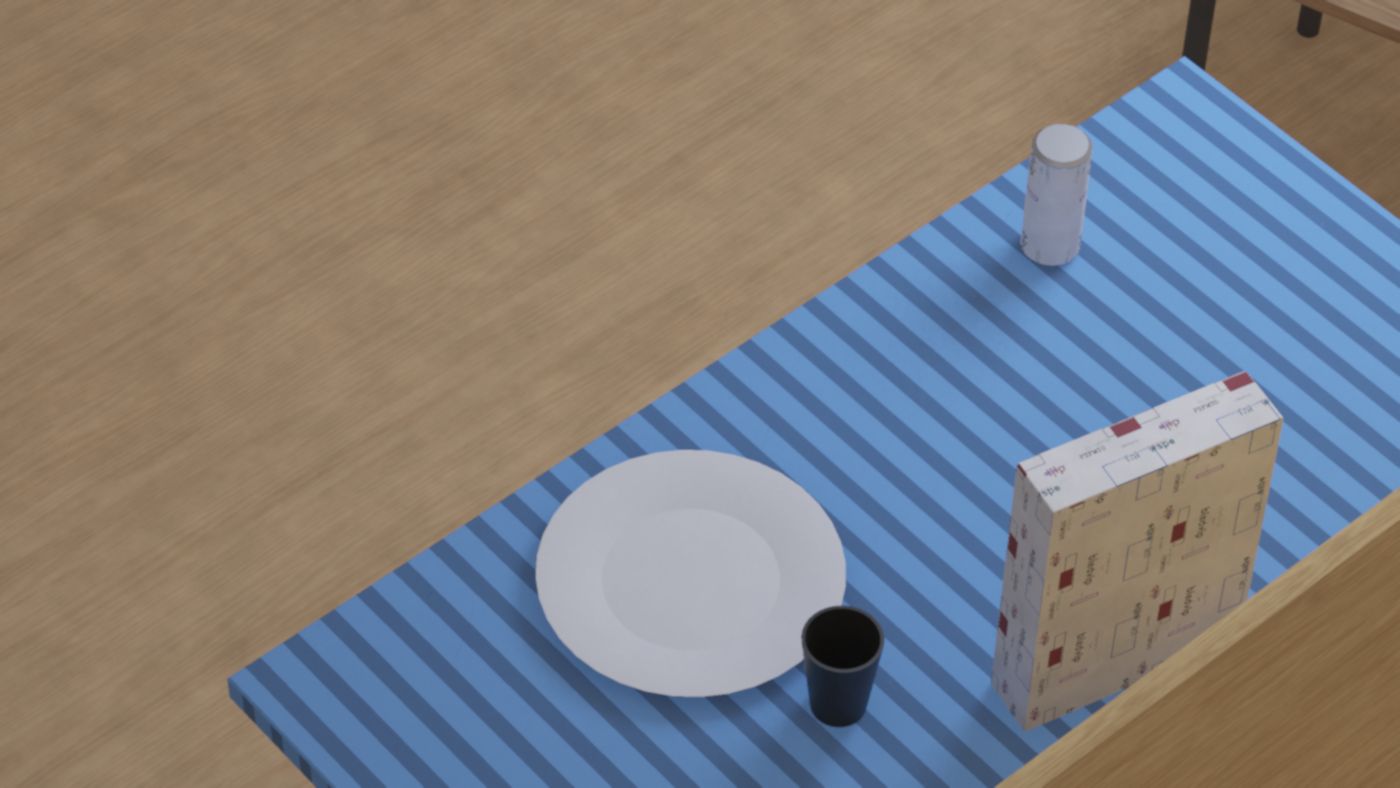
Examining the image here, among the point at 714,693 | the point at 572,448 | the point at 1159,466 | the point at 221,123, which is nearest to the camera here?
the point at 1159,466

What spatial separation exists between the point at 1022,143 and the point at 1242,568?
5.156 ft

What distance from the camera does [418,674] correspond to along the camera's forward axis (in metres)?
3.166

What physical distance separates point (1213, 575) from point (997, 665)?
0.618 feet

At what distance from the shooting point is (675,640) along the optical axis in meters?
3.186

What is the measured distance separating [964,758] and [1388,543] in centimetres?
51.5

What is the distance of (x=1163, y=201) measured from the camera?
11.526 ft

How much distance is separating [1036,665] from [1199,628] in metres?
0.164

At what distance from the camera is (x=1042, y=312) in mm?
3426

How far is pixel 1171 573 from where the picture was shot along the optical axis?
120.74 inches

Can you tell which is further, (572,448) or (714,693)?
(572,448)

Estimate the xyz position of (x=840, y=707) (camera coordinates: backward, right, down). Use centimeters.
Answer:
(-311.0, 11.2, 25.0)

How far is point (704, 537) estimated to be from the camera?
128.14 inches

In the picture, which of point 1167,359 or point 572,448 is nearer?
point 1167,359

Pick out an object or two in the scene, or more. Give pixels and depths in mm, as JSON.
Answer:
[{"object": "can", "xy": [1056, 194], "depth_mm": 3385}, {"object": "plate", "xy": [688, 572], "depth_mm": 3231}]

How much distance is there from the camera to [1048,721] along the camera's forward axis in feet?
10.309

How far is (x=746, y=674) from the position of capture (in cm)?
315.3

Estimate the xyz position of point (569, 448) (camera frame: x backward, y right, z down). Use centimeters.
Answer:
(-431.5, -14.5, 6.0)
